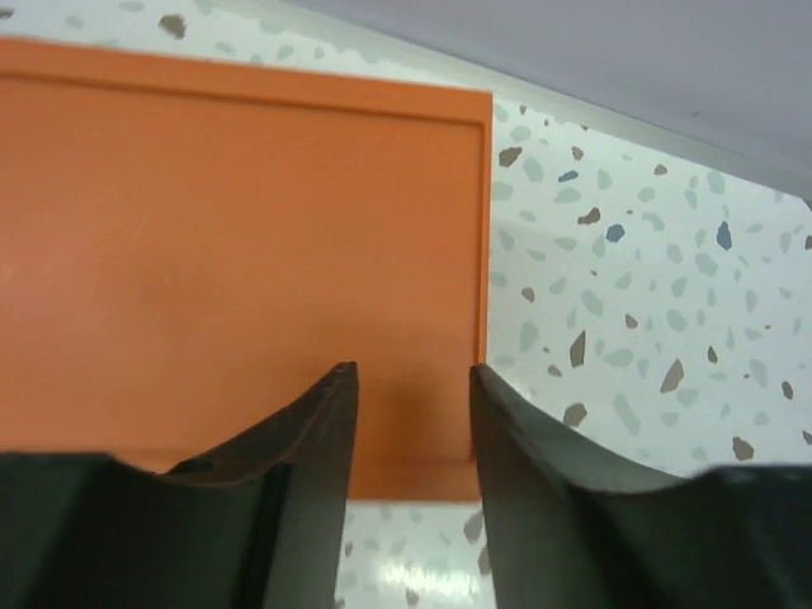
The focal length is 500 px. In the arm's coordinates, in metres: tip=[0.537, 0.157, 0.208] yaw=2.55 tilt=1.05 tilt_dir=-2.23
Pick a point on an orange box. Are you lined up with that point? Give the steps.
Orange box: pixel (223, 231)
Spot straight below the gripper: (399, 377)
Offset right in the image: about -0.066 m
Offset up in the image: about 0.053 m
Image right, in the arm's axes = (cos(yaw), sin(yaw)) = (cos(2.55), sin(2.55)) = (-0.830, 0.558)
Image up, in the arm's axes = (-sin(yaw), cos(yaw)) = (-0.558, -0.830)
Move = offset right * image right + offset up * image up = -0.066 * (-0.830, 0.558) + 0.053 * (-0.558, -0.830) = (0.025, -0.081) m
Target = tip + move = (0.537, 0.157) + (0.025, -0.081) = (0.562, 0.076) m
Length of the move = sqrt(0.025^2 + (-0.081)^2) = 0.085 m
Lined up (within 0.02 m)? 0.085 >= 0.02, so no
